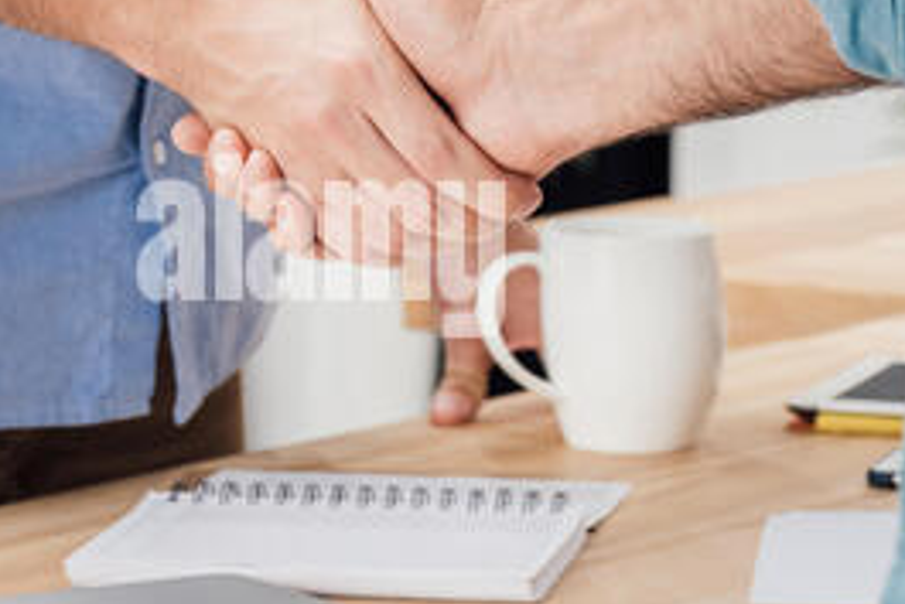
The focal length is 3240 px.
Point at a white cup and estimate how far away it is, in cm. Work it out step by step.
Position in the image: (619, 329)
Edge pixels: (572, 220), (671, 448)
Size in the image = sqrt((671 - 572)**2 + (448 - 220)**2) = 249 px
Real size ~ 11.7 cm
Distance = focal length * real size / size in the image = 3240 * 11.7 / 249 = 152.2 cm
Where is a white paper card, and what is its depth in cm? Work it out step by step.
Position in the image: (824, 557)
Edge pixels: (756, 571), (896, 544)
Size in the image = sqrt((896 - 756)**2 + (571 - 544)**2) = 143 px
Real size ~ 5.9 cm
Distance = focal length * real size / size in the image = 3240 * 5.9 / 143 = 133.7 cm
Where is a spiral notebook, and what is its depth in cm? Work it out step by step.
Position in the image: (353, 534)
Edge pixels: (66, 561), (619, 499)
Size in the image = sqrt((619 - 66)**2 + (561 - 499)**2) = 556 px
Real size ~ 23.2 cm
Distance = focal length * real size / size in the image = 3240 * 23.2 / 556 = 135.2 cm
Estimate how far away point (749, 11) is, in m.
1.32
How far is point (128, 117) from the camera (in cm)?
164.0
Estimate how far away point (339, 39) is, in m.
1.51
